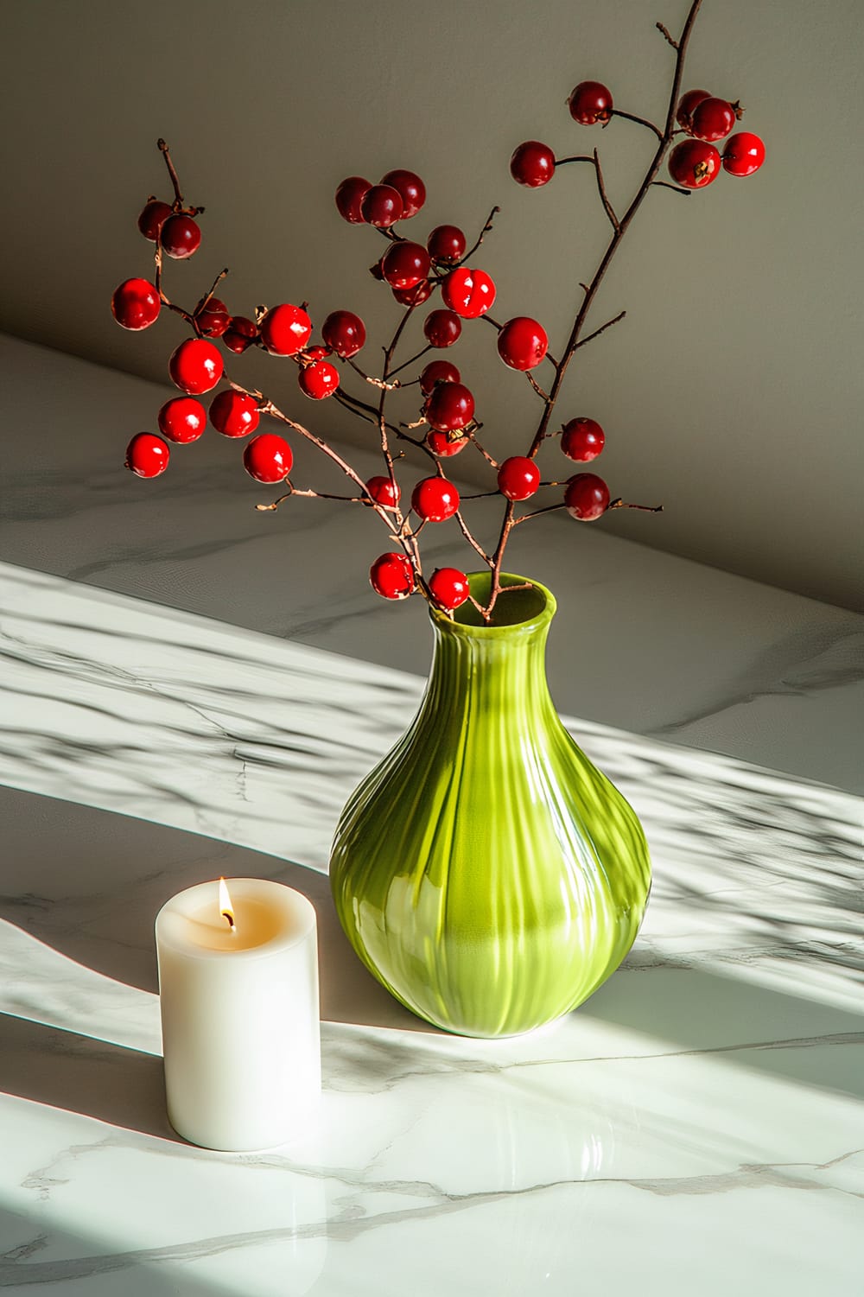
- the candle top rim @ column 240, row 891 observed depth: 92.7 centimetres.
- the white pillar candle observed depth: 88.5 centimetres.
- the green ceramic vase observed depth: 91.3 centimetres.
